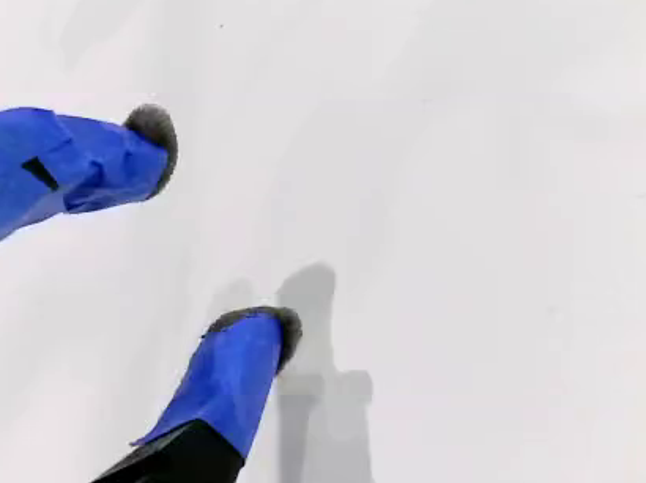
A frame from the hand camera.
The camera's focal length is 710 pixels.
distance from camera to point (550, 310)? Answer in a sentence. -> From where the picture was taken, point (550, 310) is about 13 cm away.
What's the distance to point (638, 419) from the camera position? Tell me briefly. -> The camera is separated from point (638, 419) by 11 cm.
What's the depth to point (579, 442)? Tell me briefly. -> The depth of point (579, 442) is 12 cm.
Guess how far point (602, 277) is from the lens. Tell me briefly. -> Measured from the camera, point (602, 277) is 12 cm away.
Could you estimate how far point (594, 337) is from the camera? Tell me briefly. -> The picture puts point (594, 337) at a depth of 12 cm.
How far off is point (577, 243) from whoever took this picture? Tell me briefly. -> Along the camera's viewing axis, point (577, 243) is 13 cm out.
